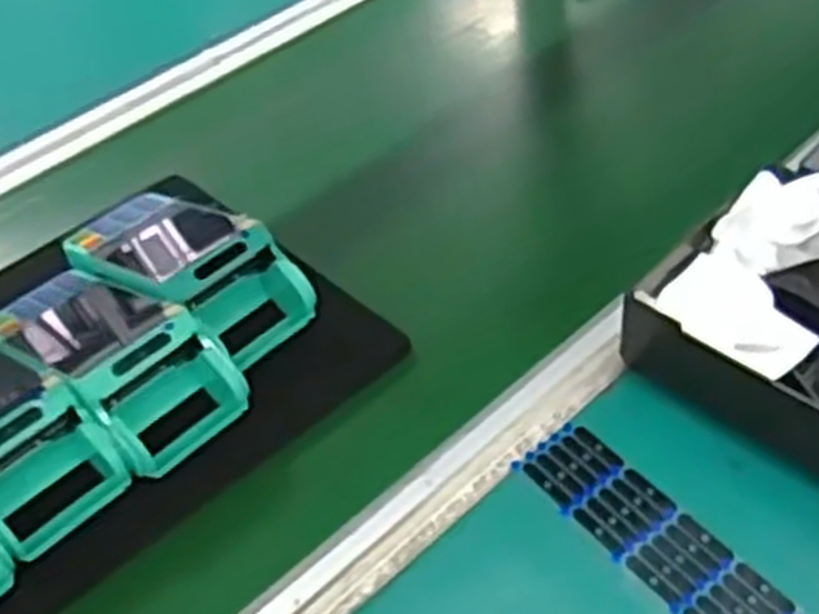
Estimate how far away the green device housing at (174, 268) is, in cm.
63.5
